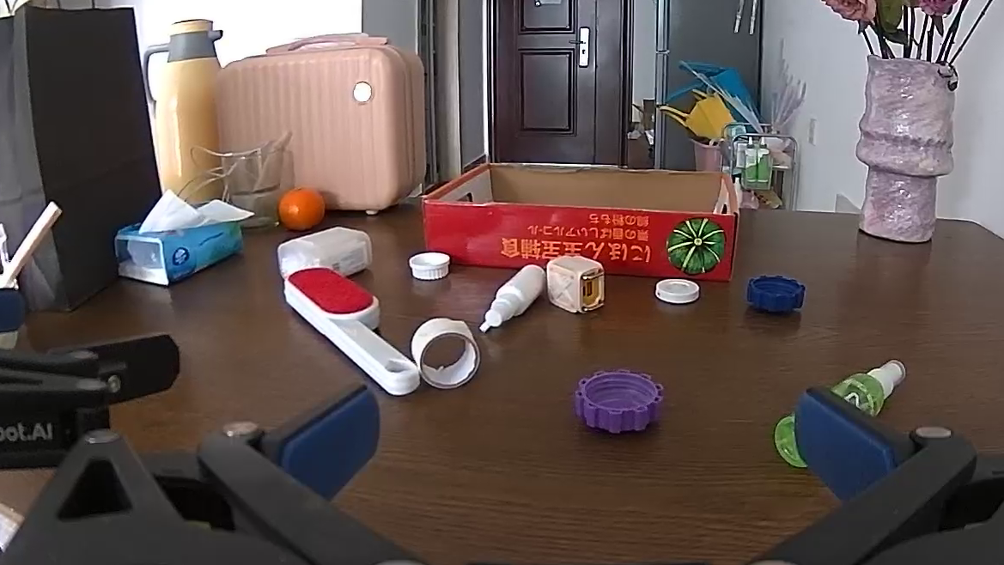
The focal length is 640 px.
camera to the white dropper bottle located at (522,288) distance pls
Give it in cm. 55.1 cm
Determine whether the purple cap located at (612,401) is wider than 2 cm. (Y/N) Y
